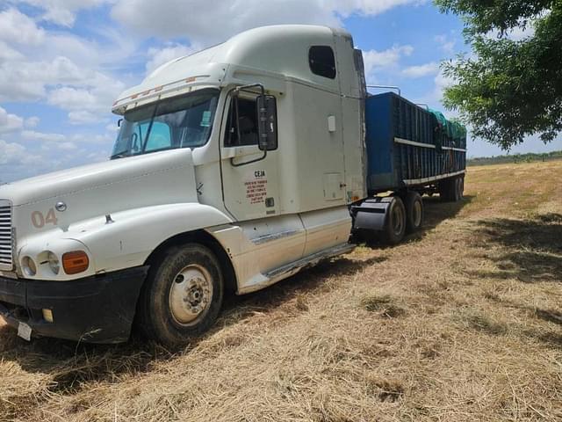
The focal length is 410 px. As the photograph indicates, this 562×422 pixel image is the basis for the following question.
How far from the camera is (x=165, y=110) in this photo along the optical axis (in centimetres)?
475

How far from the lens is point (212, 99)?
452 centimetres

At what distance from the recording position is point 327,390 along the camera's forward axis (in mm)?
2844

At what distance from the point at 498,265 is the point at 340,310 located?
11.3 feet

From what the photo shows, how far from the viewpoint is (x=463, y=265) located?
253 inches

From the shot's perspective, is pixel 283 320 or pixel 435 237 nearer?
pixel 283 320

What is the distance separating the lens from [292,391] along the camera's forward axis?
2.88 m

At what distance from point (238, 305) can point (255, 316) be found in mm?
487

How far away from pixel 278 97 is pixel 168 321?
10.5 ft

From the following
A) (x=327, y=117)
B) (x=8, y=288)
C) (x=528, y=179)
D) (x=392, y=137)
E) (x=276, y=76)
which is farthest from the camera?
(x=528, y=179)

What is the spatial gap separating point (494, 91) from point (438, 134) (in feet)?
12.0

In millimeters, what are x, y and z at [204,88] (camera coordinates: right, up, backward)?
(-852, 1359, -4496)

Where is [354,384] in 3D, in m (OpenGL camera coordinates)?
(0.53, -1.26, -2.94)

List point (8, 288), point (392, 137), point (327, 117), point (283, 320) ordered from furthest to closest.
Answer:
1. point (392, 137)
2. point (327, 117)
3. point (283, 320)
4. point (8, 288)

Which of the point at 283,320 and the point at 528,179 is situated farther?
the point at 528,179

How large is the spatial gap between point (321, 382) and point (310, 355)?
0.40 meters

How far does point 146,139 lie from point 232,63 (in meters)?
1.34

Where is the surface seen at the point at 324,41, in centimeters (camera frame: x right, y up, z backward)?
(67, 259, -620)

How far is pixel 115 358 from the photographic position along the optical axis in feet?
11.8

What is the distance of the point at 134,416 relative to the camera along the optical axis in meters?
2.74

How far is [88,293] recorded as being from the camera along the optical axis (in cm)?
321

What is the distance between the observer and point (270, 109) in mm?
4520
